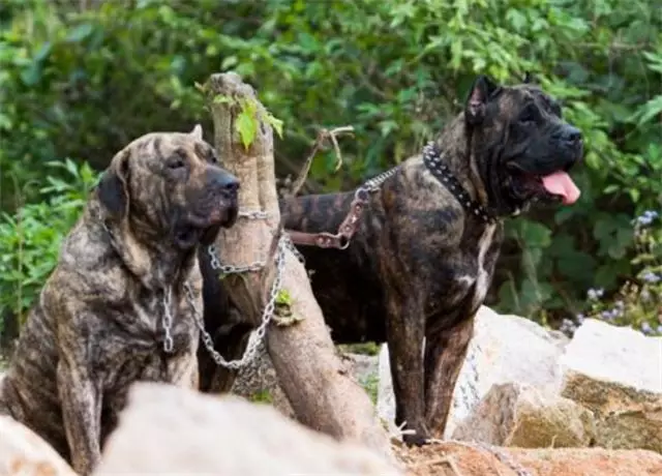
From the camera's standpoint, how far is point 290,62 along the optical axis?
72.7 feet

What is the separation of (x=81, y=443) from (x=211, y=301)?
6.58 ft

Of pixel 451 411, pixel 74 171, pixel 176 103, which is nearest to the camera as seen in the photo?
pixel 451 411

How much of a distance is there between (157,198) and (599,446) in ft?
9.30

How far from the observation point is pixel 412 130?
68.7ft

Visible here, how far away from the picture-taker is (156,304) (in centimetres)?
1202

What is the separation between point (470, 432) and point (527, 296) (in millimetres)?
6440

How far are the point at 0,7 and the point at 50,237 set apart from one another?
10.2 m

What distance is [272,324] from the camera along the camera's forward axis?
1212cm

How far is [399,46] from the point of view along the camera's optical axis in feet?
70.2

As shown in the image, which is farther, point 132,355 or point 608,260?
point 608,260

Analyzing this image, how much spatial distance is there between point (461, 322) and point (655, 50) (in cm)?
778

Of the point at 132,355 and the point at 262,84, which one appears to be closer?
the point at 132,355

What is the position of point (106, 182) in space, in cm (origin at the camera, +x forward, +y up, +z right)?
(1211, 18, -74)

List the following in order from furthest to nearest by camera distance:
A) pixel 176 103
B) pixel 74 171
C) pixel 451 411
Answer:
1. pixel 176 103
2. pixel 74 171
3. pixel 451 411

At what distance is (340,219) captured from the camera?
47.2 feet

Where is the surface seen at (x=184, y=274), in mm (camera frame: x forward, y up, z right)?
(12235, -121, -484)

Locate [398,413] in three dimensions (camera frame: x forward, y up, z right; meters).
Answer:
(13.74, -0.65, 0.25)

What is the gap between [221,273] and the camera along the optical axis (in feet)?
41.1

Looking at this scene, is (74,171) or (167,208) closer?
(167,208)

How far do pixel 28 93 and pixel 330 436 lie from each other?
14276 mm

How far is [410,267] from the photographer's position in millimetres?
13467

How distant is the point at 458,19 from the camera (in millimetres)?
19659
